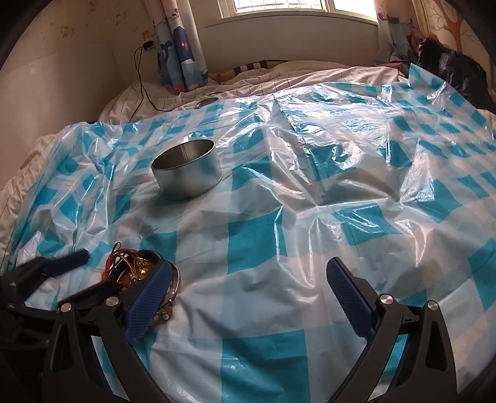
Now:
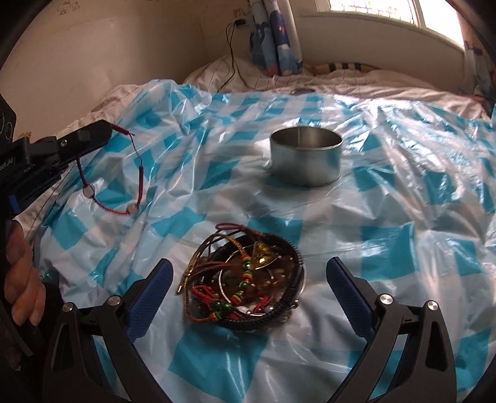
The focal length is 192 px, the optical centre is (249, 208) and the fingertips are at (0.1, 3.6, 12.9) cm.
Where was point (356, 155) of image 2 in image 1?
[240, 154]
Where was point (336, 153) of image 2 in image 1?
[209, 161]
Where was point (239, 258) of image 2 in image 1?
[128, 274]
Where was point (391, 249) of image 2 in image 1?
[256, 238]
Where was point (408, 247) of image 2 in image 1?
[273, 233]
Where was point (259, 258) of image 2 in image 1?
[141, 270]
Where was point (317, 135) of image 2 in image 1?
[194, 148]
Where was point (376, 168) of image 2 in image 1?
[254, 163]
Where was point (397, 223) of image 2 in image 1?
[266, 211]
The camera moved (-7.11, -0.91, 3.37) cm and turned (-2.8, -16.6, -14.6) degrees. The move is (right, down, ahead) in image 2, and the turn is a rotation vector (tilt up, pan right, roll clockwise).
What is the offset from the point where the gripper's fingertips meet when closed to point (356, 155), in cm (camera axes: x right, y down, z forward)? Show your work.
Same point in image 1: (240, 154)
Lens distortion: too large to triangulate
Estimated depth ≈ 25.1 cm
Right of the camera ≈ 16.5 cm
Down from the camera ≈ -8.1 cm
From the fingertips = (right, down, depth) - fingertips = (16.5, -8.1, 25.1) - (0.1, 3.6, 12.9) = (16.4, -11.7, 12.2) cm
If I closed now, would that point be between the fingertips? no
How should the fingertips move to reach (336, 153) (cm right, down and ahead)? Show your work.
Same point in image 1: (209, 161)
Lens distortion: too large to triangulate
Estimated depth ≈ 20.1 cm
Right of the camera ≈ 10.2 cm
Down from the camera ≈ -6.3 cm
From the fingertips = (right, down, depth) - fingertips = (10.2, -6.3, 20.1) - (0.1, 3.6, 12.9) = (10.1, -9.9, 7.2) cm
If I closed now, would that point be between the fingertips? no
